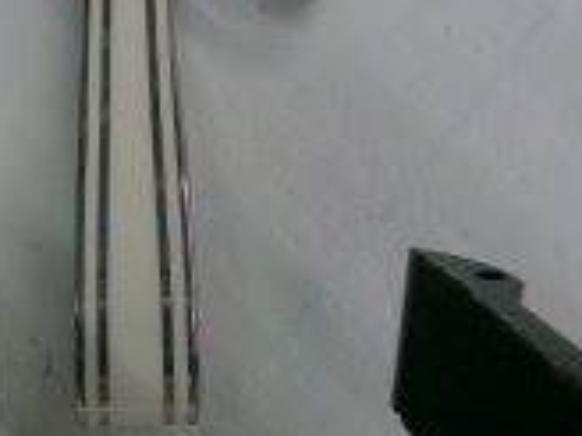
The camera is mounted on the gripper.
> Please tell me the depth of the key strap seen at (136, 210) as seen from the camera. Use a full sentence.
The z-distance from the camera to the key strap seen at (136, 210) is 10.9 centimeters.
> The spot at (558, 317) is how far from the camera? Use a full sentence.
The spot at (558, 317) appears at a camera distance of 13.9 centimeters.
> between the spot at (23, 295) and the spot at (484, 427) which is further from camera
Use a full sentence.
Of the spot at (23, 295) and the spot at (484, 427), the more remote from the camera is the spot at (23, 295).
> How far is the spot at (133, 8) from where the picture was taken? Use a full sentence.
The scene depth at the spot at (133, 8) is 12.4 centimeters.
